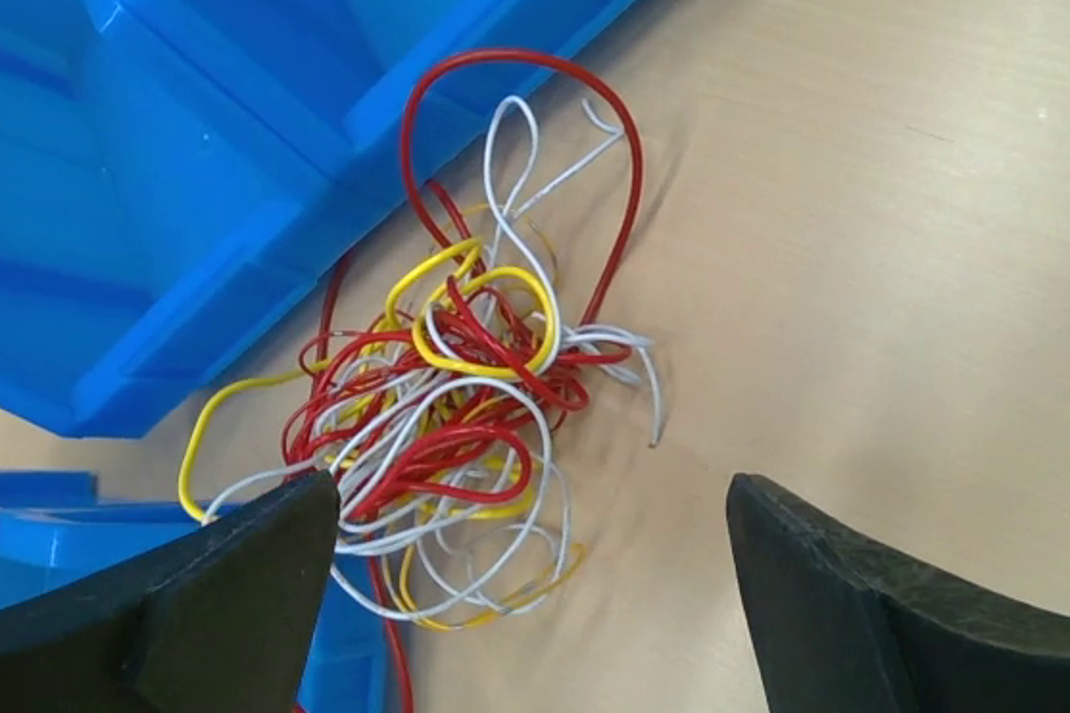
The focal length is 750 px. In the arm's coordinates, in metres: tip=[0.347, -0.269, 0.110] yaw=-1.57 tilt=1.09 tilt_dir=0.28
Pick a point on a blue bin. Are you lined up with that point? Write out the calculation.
Blue bin: at (24, 533)
Where the gripper would land, going straight down: (681, 491)
Gap right in the image ≈ -0.141 m
Gap up in the image ≈ -0.011 m
Image right, in the arm's axes = (cos(yaw), sin(yaw)) = (cos(-1.57), sin(-1.57)) = (0.001, -1.000)
Image up, in the arm's axes = (-sin(yaw), cos(yaw)) = (1.000, 0.001)
Move = gap right × image right + gap up × image up = -0.141 × (0.001, -1.000) + (-0.011) × (1.000, 0.001) = (-0.011, 0.141) m
New position = tip + move = (0.347, -0.269) + (-0.011, 0.141) = (0.336, -0.128) m
Length of the move = √((-0.011)² + 0.141²) = 0.141 m
Lined up (within 0.02 m)? 0.141 ≥ 0.02, so no
